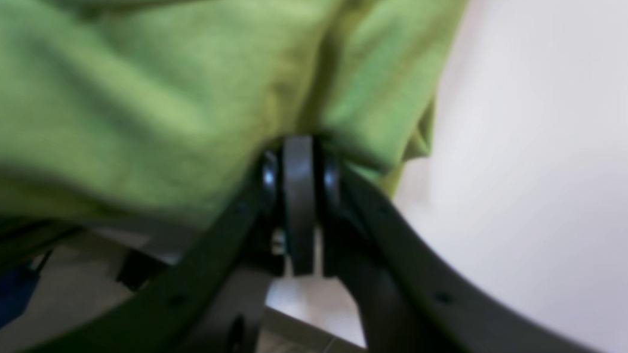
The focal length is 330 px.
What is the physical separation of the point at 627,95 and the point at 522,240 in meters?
0.07

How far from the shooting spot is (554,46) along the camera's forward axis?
0.13 meters

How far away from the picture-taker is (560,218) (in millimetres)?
140

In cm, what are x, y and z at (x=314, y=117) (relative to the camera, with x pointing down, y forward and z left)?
(-2.1, 11.7, 0.0)

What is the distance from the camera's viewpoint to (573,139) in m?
0.14

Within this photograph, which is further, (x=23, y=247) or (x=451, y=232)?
(x=23, y=247)

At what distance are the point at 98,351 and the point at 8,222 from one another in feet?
0.82

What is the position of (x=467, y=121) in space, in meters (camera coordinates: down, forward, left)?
(-0.022, 0.130, -0.061)

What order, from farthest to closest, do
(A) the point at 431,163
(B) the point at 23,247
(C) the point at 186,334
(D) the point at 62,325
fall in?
(D) the point at 62,325, (B) the point at 23,247, (A) the point at 431,163, (C) the point at 186,334

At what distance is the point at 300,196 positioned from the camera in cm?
9.3

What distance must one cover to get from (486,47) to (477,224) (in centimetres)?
7.0

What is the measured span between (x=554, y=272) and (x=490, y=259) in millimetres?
32

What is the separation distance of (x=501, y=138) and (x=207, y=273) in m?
0.12

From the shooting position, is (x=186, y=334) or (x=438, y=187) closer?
(x=186, y=334)

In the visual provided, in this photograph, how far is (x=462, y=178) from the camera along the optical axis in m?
0.13

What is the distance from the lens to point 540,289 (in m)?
0.14

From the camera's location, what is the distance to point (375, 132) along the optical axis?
112 millimetres

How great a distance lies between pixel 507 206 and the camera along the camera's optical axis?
0.450ft

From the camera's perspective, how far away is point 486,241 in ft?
0.46

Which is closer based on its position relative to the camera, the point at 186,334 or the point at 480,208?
the point at 186,334

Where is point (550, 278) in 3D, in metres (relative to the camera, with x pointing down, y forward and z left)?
(0.046, 0.144, -0.105)

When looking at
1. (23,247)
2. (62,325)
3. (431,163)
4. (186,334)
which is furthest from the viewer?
(62,325)

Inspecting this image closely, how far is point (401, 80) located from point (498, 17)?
50 millimetres
